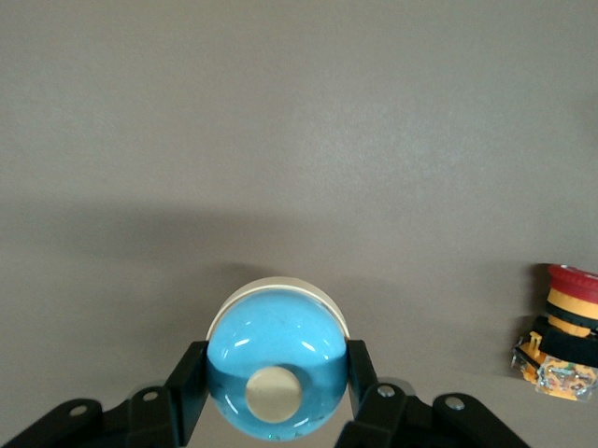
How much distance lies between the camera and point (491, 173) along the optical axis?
22.5 cm

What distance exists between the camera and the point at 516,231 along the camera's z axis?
229mm

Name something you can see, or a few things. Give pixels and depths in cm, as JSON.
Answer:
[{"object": "blue bell", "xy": [277, 359], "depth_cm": 12.4}]

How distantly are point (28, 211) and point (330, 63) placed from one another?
0.208 metres

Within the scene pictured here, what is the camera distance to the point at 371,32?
216 millimetres

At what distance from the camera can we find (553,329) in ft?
0.696

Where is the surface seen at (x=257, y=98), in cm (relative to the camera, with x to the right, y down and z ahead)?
(-2.7, -7.7, 21.8)

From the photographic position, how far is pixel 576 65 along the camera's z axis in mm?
220

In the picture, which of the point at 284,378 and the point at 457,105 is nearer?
the point at 284,378

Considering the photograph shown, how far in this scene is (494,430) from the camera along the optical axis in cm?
9.3

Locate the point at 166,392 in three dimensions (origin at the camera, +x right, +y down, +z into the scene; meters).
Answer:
(-0.043, 0.053, 0.115)

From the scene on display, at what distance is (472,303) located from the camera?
0.232 meters

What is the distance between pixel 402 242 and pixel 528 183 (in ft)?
0.288

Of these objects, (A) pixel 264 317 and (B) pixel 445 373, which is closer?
(A) pixel 264 317

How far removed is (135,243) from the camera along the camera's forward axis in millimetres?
226

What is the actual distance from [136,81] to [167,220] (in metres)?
0.086

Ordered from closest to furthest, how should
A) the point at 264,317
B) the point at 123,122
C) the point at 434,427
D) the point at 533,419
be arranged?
1. the point at 434,427
2. the point at 264,317
3. the point at 123,122
4. the point at 533,419

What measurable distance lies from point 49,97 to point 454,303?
0.928ft
